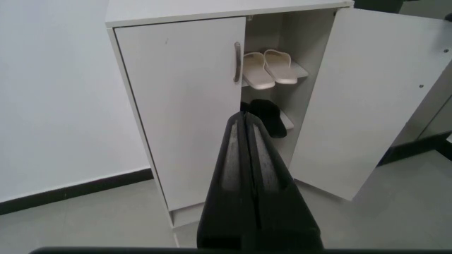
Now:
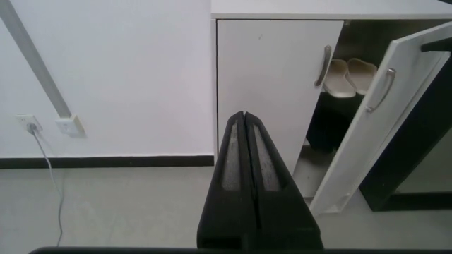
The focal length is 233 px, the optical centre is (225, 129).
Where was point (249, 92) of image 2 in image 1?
[170, 98]
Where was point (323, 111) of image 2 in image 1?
[255, 103]
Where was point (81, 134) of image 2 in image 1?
out of view
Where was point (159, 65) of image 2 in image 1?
[73, 83]
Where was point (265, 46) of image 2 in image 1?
[173, 49]
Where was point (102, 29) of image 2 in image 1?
out of view
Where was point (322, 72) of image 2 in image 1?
[237, 68]
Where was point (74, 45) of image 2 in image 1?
out of view
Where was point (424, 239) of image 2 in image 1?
[360, 200]
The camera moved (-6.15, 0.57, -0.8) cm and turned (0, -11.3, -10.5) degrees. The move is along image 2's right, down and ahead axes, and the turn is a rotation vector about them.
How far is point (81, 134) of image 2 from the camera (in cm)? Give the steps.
Match in image 1: out of view, so can't triangulate
Depth: about 99.1 cm
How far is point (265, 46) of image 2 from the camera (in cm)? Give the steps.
Match in image 1: (173, 49)
Lens distortion: small
Corrected for the turn = (173, 49) rotated by (0, 11.3, 10.5) degrees = (235, 47)
Shift in x = 235 - 265 = -30 px
Pixels from centre = 235 - 225 = 10 px
Depth = (focal length * move right - pixels from centre * move ahead) / shift = (233 * (-6.15) - 10 * (-0.8)) / (-30) = (-1432.95 - (-8)) / (-30) = -1424.95 / (-30) = 47.5 cm
